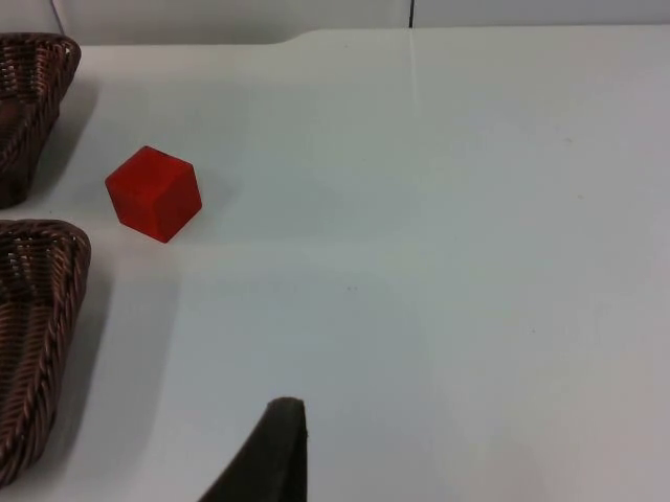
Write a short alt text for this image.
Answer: A red cube on a white tabletop beside two brown wicker baskets.
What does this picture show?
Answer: A red cube sits on a pale, smooth surface near two dark brown woven baskets at the left edge, with a black gripper part visible at the bottom.
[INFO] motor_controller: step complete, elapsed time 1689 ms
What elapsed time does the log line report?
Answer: 1689 ms
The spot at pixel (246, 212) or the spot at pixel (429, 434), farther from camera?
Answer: Comparing how far the spot at pixel (246, 212) and the spot at pixel (429, 434) are from the camera, the farther is the spot at pixel (246, 212).
